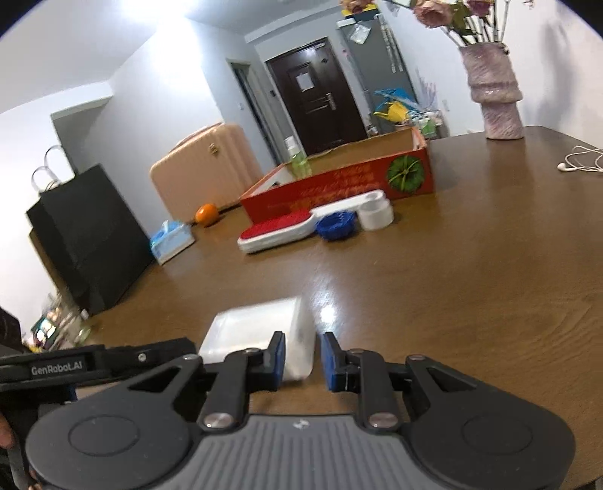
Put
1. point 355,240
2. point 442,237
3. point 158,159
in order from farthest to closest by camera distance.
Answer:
point 158,159
point 355,240
point 442,237

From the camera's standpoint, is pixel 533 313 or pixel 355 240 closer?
pixel 533 313

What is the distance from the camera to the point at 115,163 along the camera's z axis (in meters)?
3.106

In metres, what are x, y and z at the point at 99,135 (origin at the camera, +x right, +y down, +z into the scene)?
(-2.914, -1.935, 2.885)

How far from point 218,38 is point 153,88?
1.220 metres

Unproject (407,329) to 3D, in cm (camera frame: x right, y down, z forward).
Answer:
(8.1, 4.5, 20.4)

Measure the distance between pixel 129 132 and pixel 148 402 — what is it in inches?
156.30

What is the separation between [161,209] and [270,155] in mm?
1671

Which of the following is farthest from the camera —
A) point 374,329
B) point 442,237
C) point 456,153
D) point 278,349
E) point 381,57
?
point 381,57

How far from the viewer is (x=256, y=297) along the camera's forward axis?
328 millimetres

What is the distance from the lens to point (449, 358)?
16.6 cm

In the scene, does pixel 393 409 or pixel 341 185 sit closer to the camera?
pixel 393 409

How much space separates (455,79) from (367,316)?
1659 mm

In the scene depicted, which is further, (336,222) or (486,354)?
(336,222)

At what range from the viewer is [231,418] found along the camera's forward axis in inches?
2.38

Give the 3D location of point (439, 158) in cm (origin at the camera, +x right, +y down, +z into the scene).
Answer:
(28.6, -23.6, 50.4)

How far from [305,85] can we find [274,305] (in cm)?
503.2

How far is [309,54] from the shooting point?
3.725 m

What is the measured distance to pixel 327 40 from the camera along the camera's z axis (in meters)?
3.506

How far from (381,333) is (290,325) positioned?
7.3 cm

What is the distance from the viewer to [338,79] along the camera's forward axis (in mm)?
3921

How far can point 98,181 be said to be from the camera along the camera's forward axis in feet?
1.882

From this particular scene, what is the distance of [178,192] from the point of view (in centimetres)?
76.3
